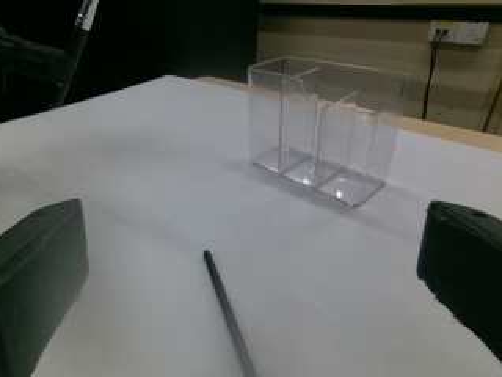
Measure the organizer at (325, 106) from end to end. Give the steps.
True span ≈ 13.0 cm
Edge pixels: (250, 119), (394, 141)
Span in pixels = √((394 - 250)² + (141 - 119)²) = 146 px
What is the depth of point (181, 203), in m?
0.311
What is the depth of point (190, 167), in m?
0.369
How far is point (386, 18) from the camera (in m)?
0.983
